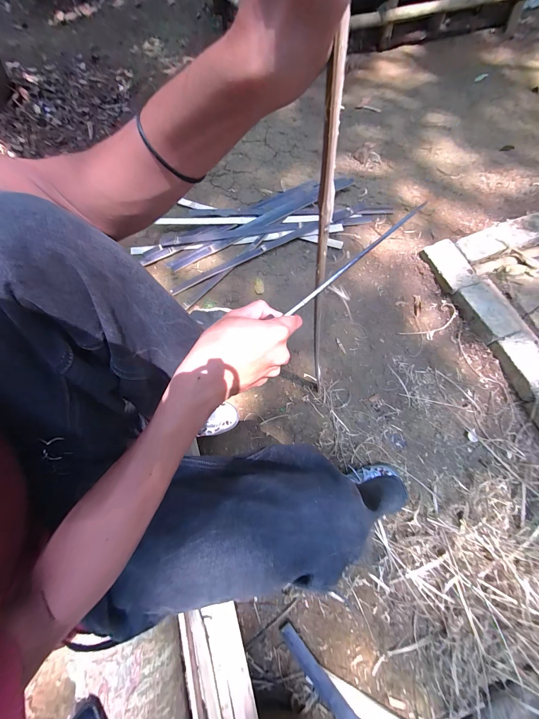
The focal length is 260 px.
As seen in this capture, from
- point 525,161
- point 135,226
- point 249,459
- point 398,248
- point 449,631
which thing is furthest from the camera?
point 525,161

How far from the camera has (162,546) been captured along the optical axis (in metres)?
0.32

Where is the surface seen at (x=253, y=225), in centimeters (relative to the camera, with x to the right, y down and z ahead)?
(-6.9, -56.9, 111.5)

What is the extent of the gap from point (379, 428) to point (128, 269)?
2.653ft

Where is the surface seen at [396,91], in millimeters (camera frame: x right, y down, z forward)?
(775, -1633, 1602)

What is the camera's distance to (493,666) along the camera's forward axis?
0.59m

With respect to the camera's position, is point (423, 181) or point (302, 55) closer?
point (302, 55)

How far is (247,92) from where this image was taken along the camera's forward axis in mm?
134

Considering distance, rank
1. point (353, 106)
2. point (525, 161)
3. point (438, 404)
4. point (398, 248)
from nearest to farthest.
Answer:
point (438, 404)
point (398, 248)
point (525, 161)
point (353, 106)

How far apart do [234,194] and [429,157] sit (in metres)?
1.01

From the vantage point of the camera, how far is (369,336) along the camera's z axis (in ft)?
3.11

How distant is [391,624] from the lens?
65.2cm

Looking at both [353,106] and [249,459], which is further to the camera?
[353,106]

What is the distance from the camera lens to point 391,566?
0.69 meters

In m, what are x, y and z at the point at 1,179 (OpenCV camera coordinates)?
(-0.210, -0.142, 0.207)

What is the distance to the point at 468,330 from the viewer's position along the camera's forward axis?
920mm

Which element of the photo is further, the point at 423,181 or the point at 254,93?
the point at 423,181

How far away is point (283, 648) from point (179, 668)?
0.28 m

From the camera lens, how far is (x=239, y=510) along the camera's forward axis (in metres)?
0.31

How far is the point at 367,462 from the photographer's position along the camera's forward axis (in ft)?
2.57

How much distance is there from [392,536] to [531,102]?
2.35 m

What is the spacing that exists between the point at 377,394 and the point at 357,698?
0.72m

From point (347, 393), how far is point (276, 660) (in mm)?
690
